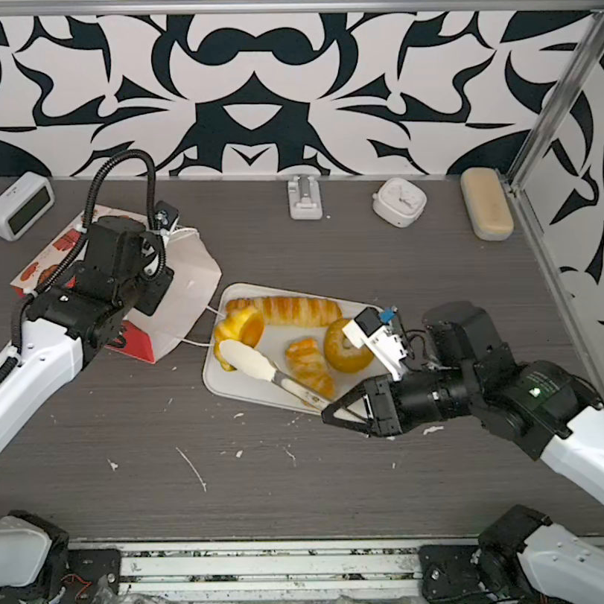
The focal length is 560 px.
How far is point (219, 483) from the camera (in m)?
0.834
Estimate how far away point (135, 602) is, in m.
0.730
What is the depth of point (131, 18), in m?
0.999
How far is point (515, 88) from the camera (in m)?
1.114
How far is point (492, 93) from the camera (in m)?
1.123
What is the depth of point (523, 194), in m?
1.274
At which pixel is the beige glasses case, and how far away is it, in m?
(490, 213), 1.125 m
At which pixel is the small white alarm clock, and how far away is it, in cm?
(398, 201), 115.0 cm
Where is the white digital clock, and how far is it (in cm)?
(17, 211), 108.9 cm
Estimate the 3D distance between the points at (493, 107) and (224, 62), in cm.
55.7
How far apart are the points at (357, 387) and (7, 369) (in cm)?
38.6
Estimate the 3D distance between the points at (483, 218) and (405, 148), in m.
0.224
